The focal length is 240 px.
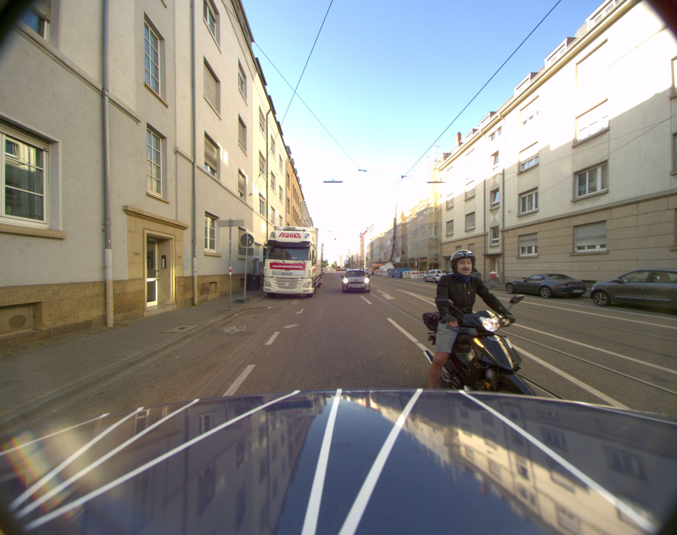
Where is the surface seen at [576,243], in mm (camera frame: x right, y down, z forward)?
(14285, -1628, 14328)

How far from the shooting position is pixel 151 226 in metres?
6.99

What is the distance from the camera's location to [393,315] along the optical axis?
26.7 feet

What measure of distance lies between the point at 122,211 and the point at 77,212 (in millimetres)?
1084

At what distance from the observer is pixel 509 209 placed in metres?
19.5

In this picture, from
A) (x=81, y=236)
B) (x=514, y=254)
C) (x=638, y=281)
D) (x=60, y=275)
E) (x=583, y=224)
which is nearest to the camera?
(x=60, y=275)

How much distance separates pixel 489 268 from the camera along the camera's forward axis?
2187 centimetres

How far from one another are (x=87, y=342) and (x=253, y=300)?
21.6ft

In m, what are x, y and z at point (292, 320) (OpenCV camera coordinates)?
(-1.53, 1.62, 7.72)

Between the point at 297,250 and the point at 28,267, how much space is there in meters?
8.27

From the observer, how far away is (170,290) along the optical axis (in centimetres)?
787

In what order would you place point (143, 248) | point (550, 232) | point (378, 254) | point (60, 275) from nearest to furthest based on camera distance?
point (60, 275) → point (143, 248) → point (550, 232) → point (378, 254)

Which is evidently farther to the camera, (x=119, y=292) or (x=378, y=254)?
(x=378, y=254)

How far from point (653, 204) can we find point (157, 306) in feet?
68.4

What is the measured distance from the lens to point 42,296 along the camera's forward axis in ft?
14.2

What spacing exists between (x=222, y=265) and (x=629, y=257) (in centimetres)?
2002

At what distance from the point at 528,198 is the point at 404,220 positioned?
27943 millimetres

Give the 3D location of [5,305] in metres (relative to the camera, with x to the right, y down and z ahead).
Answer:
(-5.42, 0.57, 3.85)

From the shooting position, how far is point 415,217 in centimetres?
3524

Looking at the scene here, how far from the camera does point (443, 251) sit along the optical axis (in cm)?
3067

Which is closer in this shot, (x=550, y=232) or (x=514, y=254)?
(x=550, y=232)

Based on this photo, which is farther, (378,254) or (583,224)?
(378,254)

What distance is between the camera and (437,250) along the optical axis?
3118 cm
